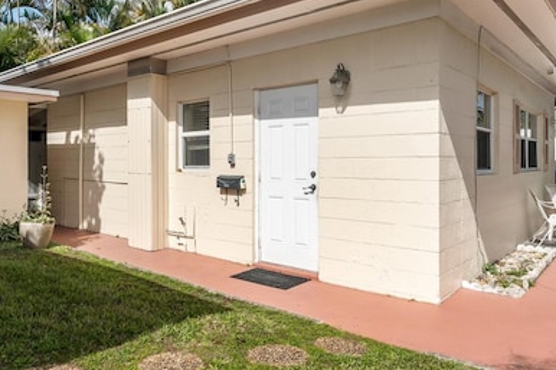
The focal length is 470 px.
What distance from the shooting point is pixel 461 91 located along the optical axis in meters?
4.92

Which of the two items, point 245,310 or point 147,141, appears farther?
point 147,141

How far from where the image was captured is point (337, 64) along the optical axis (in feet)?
16.4

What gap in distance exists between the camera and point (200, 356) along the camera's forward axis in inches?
123

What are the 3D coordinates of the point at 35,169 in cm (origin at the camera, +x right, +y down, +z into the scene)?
(-546, -36, 1011)

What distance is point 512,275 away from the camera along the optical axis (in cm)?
542

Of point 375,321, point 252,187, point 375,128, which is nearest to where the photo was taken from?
point 375,321

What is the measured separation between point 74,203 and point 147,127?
337 cm

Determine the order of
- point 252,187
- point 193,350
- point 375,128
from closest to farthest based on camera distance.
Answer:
point 193,350 → point 375,128 → point 252,187

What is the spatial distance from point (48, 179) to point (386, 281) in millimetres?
7721

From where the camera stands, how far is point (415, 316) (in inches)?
164

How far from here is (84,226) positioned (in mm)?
8745

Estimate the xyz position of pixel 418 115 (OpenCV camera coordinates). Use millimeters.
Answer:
(1306, -651, 4488)

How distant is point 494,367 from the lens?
10.4ft

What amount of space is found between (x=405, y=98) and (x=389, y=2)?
93cm

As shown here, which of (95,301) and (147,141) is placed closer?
(95,301)

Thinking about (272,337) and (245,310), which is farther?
(245,310)

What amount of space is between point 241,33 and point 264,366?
3.84m

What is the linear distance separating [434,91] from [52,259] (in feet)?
16.7

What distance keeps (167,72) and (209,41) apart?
1.25m

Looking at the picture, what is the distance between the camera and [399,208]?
4.62 m

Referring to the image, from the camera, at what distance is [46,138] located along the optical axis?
9.53 m

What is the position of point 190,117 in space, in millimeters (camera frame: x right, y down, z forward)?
(-1281, -990, 6731)
